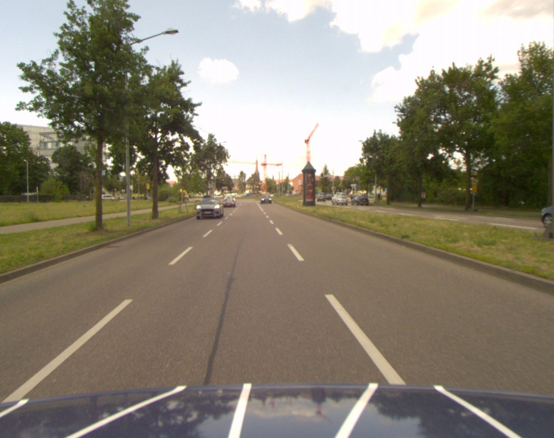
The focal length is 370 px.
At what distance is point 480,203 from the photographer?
4260 cm

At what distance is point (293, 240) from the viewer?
535 inches

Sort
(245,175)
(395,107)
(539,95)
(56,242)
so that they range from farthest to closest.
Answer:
(245,175) > (395,107) > (539,95) > (56,242)

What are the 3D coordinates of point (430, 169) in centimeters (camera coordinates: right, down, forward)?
(1725, -576, 4395)

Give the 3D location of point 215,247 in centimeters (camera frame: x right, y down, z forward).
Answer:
(-208, 91, 1222)

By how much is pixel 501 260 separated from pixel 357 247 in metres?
4.29

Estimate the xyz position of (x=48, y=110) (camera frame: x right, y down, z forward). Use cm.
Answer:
(-857, -404, 1305)

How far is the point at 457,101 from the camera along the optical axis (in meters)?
34.6

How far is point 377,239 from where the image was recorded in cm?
1279

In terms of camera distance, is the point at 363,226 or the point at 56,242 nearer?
the point at 56,242

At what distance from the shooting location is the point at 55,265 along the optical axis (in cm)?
892

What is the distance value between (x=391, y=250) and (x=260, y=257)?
3.79m

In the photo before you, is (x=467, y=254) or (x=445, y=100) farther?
(x=445, y=100)

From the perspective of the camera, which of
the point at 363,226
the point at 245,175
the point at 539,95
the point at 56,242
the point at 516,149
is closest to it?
the point at 56,242

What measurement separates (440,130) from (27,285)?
109 ft

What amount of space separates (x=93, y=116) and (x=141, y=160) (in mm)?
13933

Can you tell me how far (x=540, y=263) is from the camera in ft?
25.1

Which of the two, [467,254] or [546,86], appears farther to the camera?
[546,86]

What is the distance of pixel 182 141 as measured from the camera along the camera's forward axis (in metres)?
25.0

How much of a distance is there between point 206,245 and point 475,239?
8.39 m

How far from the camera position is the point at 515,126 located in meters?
25.2

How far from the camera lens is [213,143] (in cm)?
5299

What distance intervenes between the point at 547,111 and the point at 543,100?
797 mm
